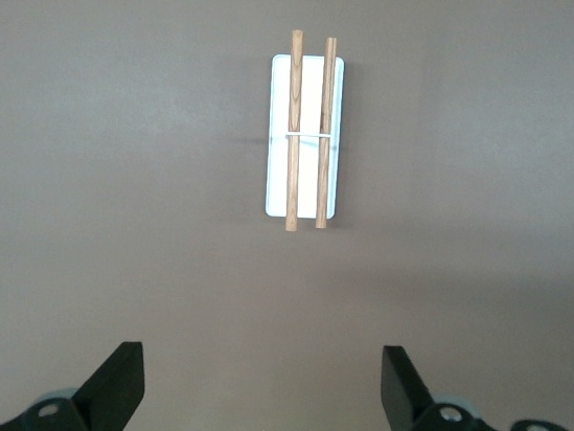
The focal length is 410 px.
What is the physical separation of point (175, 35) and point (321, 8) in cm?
22.0

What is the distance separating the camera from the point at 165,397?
680 millimetres

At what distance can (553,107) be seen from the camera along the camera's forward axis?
23.78 inches

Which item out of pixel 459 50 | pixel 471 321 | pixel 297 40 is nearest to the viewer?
pixel 297 40

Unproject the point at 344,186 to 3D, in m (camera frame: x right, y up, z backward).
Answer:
(0.089, 0.044, -0.628)

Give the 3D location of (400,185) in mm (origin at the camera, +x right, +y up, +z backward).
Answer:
(176, 46, -626)

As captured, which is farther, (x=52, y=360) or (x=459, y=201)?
(x=52, y=360)

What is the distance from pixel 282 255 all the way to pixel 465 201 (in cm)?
29.8

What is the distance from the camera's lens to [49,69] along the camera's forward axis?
0.611 m

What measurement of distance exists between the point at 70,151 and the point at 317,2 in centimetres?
43.8

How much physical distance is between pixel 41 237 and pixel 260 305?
0.369 meters

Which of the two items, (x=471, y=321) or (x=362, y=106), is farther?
(x=471, y=321)

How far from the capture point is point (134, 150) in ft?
2.056

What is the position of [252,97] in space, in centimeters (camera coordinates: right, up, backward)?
(-5.2, 17.8, -61.2)

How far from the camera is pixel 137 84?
0.613 m

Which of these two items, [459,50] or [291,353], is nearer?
[459,50]

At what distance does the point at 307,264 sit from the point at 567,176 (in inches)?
16.66

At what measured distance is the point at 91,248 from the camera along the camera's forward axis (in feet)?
2.128

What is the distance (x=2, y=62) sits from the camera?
611 millimetres

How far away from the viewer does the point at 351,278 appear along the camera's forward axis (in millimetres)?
647

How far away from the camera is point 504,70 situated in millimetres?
599

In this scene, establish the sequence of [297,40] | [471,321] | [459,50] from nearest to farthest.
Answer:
[297,40]
[459,50]
[471,321]

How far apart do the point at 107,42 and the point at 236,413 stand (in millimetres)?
628
